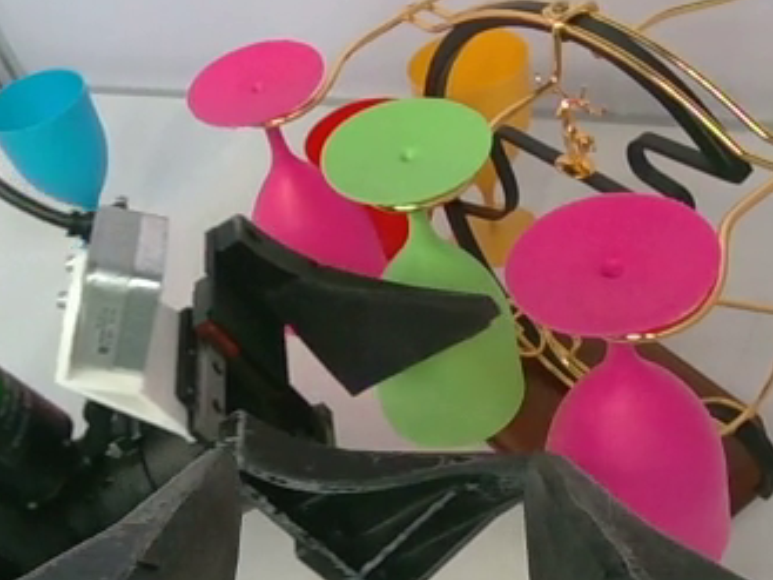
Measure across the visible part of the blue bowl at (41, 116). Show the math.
Real size ~ 7.3 cm
Edges: (13, 159), (101, 126)
Size in the image = sqrt((101 - 13)**2 + (159 - 126)**2) = 94 px
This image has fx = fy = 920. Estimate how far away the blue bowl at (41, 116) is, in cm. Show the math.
Depth = focal length * real size / size in the image = 920 * 7.3 / 94 = 71.4 cm
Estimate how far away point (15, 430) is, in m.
0.323
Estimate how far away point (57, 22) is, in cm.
102.9
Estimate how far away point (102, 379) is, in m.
0.292
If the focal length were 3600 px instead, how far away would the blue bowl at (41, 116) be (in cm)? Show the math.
Depth = focal length * real size / size in the image = 3600 * 7.3 / 94 = 279.6 cm
